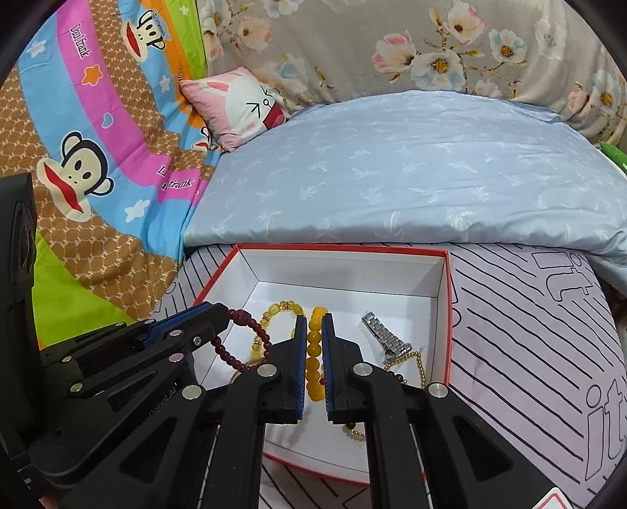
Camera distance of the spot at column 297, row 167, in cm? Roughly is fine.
That's 46 cm.

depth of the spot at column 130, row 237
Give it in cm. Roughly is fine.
Somewhere near 37 cm.

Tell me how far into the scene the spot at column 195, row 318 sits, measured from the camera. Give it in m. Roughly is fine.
Close to 0.13 m.

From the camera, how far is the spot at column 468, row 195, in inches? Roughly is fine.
11 in from the camera.

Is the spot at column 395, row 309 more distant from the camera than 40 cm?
no

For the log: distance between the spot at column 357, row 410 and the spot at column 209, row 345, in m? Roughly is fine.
It's about 0.22 m.

